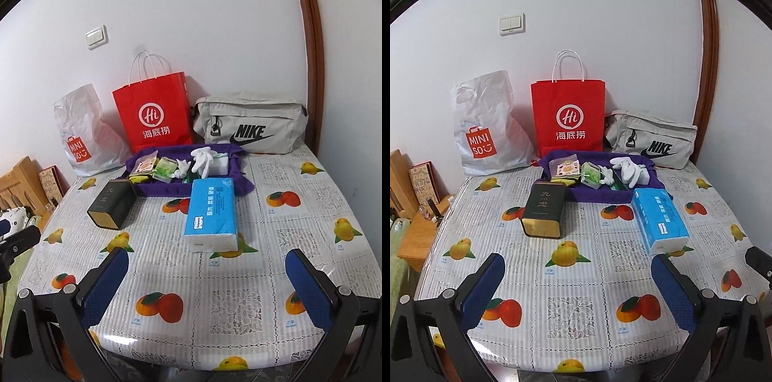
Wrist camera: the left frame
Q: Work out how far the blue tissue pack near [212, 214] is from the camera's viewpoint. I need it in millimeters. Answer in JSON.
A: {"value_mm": 334}
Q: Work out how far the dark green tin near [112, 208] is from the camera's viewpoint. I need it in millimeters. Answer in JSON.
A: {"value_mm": 387}
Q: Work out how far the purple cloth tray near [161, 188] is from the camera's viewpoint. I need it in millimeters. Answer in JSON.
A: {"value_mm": 466}
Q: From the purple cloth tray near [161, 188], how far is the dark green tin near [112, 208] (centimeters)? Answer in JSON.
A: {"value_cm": 13.5}
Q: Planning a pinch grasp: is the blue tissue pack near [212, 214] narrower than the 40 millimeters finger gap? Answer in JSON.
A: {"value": false}
